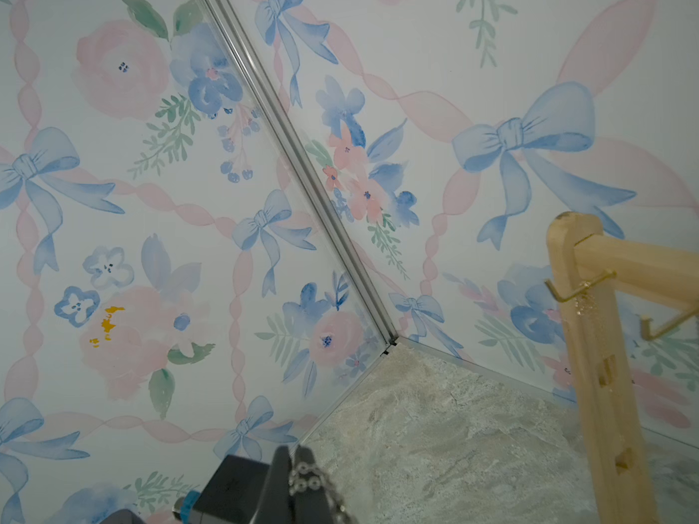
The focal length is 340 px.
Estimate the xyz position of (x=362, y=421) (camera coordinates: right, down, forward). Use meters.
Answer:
(0.020, 0.290, 0.655)

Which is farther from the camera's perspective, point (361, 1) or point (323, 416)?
point (323, 416)

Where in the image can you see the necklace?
(307, 481)

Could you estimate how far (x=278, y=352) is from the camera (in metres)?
0.707

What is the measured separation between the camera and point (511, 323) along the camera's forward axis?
548 mm

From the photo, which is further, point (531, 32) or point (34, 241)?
point (34, 241)

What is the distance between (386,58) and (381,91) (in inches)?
1.62

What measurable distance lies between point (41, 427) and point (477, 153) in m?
0.741

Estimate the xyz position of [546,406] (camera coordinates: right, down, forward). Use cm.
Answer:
(28.2, 19.9, 53.7)

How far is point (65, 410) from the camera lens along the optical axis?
0.479m

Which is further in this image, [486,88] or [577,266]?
[486,88]

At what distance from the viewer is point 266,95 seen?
63.6 centimetres

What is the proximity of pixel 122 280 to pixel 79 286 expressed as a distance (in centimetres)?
6.3

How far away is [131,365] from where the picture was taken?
533 millimetres

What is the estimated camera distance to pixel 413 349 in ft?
2.495

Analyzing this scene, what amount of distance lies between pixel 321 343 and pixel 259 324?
161mm

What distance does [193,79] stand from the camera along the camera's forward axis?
57.3 centimetres

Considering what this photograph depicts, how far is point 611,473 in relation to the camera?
289mm
